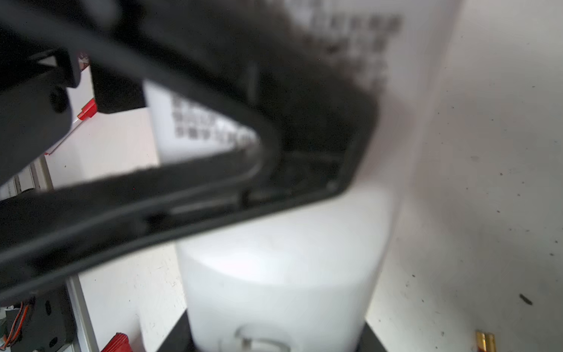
Input: The spot at (558, 216): less than 9 centimetres from camera?
Output: No
Input: What depth would a depth sensor at the camera report for the spot at (419, 279), in centimetres? Roughly is fine. Just the number.
Output: 21
Input: What distance is the spot at (512, 10) from the camera at, in centimetres? Roughly is fine. Just the number.
Output: 26
Input: depth from camera for the spot at (31, 347)
Measure in centimetres. Roughly is fine. Just the number.
Output: 26
Input: In this picture, how far from the camera is the spot at (521, 62), in centimetres? Roughly is fine. Just the number.
Output: 24
Input: Is the spot at (302, 308) nearer the camera than the spot at (492, 227), or is it the reverse?
Output: spot at (302, 308)
Input: What's the spatial distance between the spot at (31, 347) and the spot at (558, 216), in centimetres? Roughly is fine. Just the number.
Output: 50
